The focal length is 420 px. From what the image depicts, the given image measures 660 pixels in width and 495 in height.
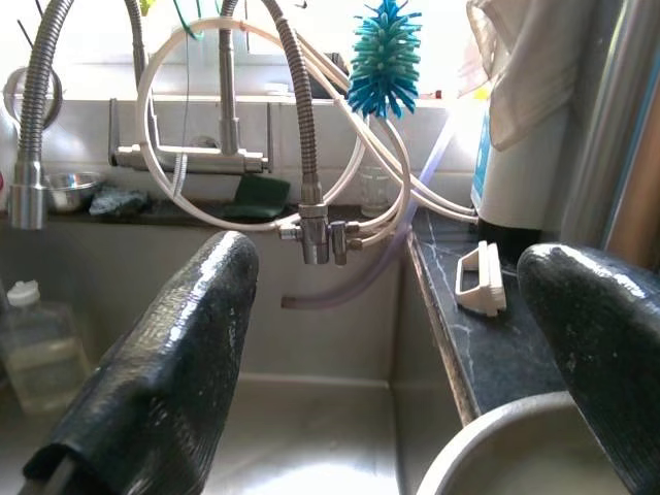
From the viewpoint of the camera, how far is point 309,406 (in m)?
0.532

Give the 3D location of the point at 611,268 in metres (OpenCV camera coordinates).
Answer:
(0.053, 0.005, 0.078)

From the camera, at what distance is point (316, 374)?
56.6cm

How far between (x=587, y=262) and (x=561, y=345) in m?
0.019

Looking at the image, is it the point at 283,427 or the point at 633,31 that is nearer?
the point at 633,31

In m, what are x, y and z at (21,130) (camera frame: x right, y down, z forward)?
(-0.234, -0.084, 0.306)

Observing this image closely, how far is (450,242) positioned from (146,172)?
37.3 centimetres

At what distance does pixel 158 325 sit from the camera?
63mm

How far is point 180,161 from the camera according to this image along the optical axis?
441 mm

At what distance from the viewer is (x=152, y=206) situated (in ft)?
1.679

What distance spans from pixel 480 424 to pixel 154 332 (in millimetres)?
142

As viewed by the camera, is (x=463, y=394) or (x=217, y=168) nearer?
(x=463, y=394)

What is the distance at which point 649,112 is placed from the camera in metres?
0.243

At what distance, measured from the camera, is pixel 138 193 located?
0.517 m

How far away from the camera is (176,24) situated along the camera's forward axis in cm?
46.5

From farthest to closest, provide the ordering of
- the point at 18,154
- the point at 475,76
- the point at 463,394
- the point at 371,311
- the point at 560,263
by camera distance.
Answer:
the point at 371,311 → the point at 475,76 → the point at 18,154 → the point at 463,394 → the point at 560,263

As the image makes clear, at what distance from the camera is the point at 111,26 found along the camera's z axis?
0.557m

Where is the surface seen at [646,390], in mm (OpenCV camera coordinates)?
(50, 24, 66)

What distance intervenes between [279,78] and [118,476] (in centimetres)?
55.7

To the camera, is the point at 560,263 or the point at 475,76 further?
the point at 475,76

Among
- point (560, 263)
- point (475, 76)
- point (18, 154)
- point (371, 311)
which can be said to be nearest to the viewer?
point (560, 263)

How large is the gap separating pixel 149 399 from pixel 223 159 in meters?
0.444

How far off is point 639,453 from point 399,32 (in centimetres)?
32.3
